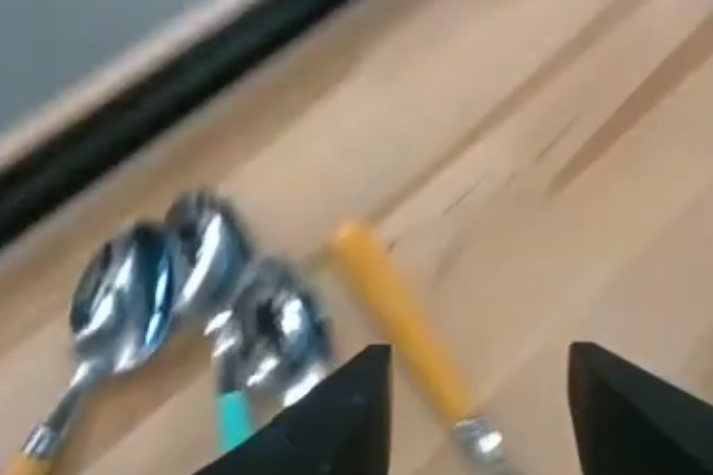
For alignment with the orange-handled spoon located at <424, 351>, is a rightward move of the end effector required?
Nope.
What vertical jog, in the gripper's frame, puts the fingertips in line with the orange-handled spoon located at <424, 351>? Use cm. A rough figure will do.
7 cm down.
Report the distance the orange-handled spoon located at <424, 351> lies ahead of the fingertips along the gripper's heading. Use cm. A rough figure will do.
Roughly 14 cm.
